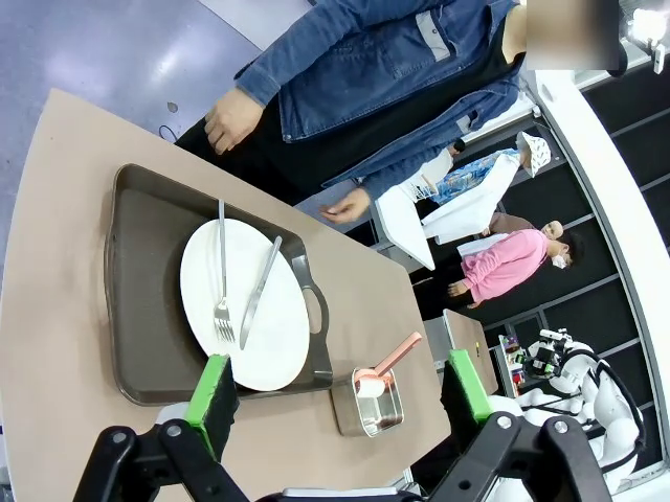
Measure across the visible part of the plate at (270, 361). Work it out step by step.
Real size ≈ 25.0 cm
Edges: (204, 225), (284, 385)
Size in the image = √((284 − 204)² + (385 − 225)²) = 179 px
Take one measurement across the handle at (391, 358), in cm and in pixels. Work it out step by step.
Real size ≈ 10.7 cm
Edges: (376, 373), (420, 333)
Size in the image = √((420 − 376)² + (373 − 333)²) = 59 px
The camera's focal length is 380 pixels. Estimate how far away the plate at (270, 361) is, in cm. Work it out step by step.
Depth = focal length × real size ÷ size in the image = 380 × 25.0 ÷ 179 = 53.1 cm
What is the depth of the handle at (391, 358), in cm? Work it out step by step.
Depth = focal length × real size ÷ size in the image = 380 × 10.7 ÷ 59 = 68.9 cm
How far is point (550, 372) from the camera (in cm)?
101.8
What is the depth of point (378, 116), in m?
0.71
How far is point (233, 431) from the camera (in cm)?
43.0
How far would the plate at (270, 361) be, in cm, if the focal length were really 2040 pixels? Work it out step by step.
Depth = focal length × real size ÷ size in the image = 2040 × 25.0 ÷ 179 = 284.9 cm
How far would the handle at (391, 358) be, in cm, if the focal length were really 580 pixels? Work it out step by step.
Depth = focal length × real size ÷ size in the image = 580 × 10.7 ÷ 59 = 105.2 cm
